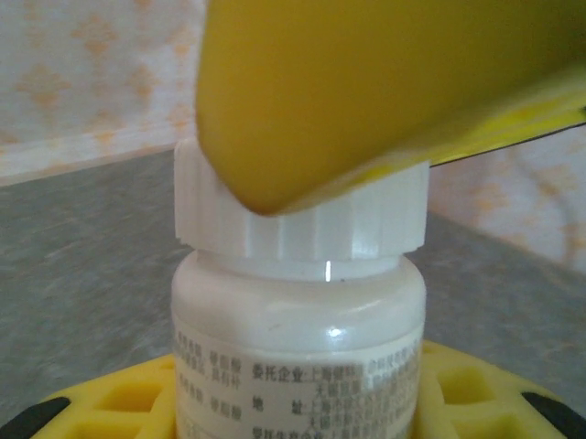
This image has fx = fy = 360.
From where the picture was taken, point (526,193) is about 56.2 centimeters away.
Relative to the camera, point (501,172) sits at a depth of 57.3 centimeters.
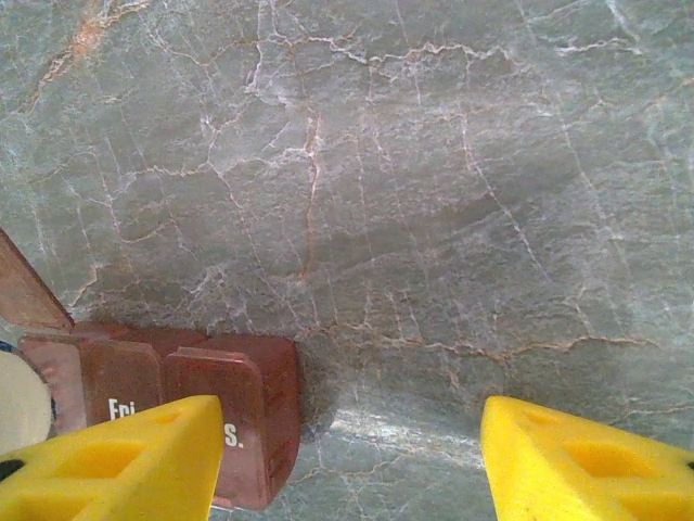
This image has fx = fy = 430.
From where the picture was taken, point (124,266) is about 13.6 centimeters away.
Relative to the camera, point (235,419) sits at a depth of 10.0 centimeters.
